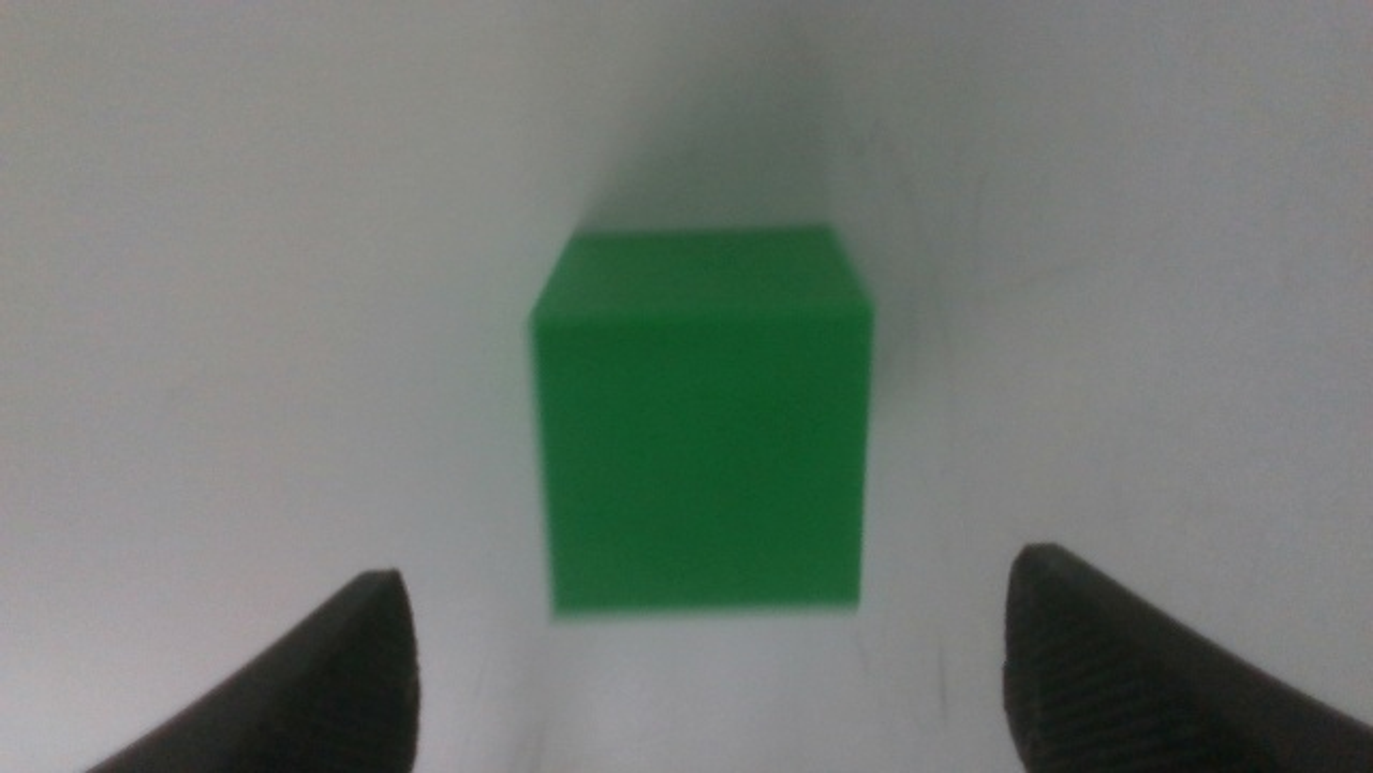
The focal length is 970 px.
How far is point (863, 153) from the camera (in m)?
0.17
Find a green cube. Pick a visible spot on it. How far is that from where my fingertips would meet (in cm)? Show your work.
Where the fingertips would meet: pixel (718, 639), depth ≈ 11.9 cm
Green cube: pixel (704, 419), depth ≈ 13.8 cm
Forward = object depth − fingertip depth = 13.8 − 11.9 = 1.9 cm
Right of the fingertips ≈ -0.1 cm
Down from the fingertips ≈ -2.6 cm
Distance = √(forward² + right² + down²) = √(1.9² + (-0.1)² + (-2.6)²) = 3.2 cm
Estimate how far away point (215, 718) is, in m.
0.09
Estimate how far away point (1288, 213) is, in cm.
17.7
